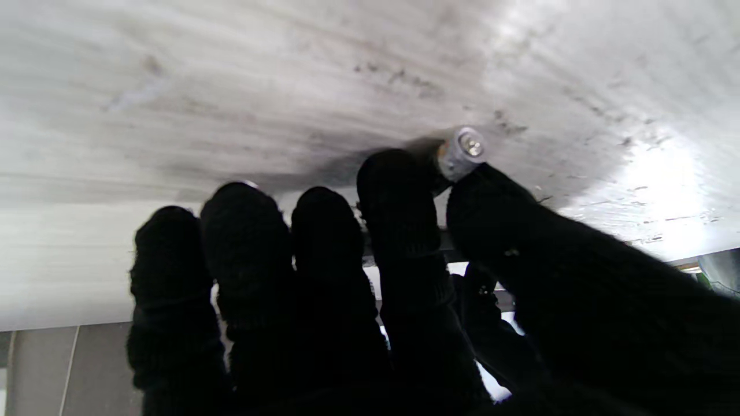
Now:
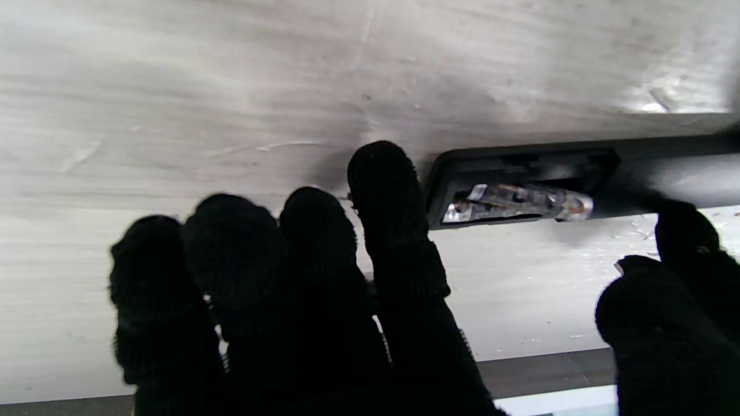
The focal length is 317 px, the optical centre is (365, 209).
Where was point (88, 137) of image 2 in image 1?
[20, 225]
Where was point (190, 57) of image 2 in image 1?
[123, 200]
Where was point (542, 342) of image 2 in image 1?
hidden
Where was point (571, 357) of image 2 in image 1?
hidden
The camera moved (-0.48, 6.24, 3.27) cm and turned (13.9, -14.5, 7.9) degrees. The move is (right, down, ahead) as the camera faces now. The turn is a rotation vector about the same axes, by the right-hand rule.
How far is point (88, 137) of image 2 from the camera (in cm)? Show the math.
In image 1: (20, 225)
Lens distortion: too large to triangulate
Estimated depth ≈ 8.2 cm
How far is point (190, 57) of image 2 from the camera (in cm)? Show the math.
In image 1: (123, 200)
Lens distortion: small
With the camera's turn undone = (123, 200) rotated by (-13.9, 14.5, -7.9) degrees = (232, 299)
Parallax in y = 299 − 57 = 242 px
Pixels from centre = 299 − 209 = 90 px
Depth = (focal length × move down − pixels from centre × move ahead) / parallax = (317 × 6.24 − 90 × 3.27) / 242 = (1978.08 − 294.3) / 242 = 1683.78 / 242 = 7.0 cm
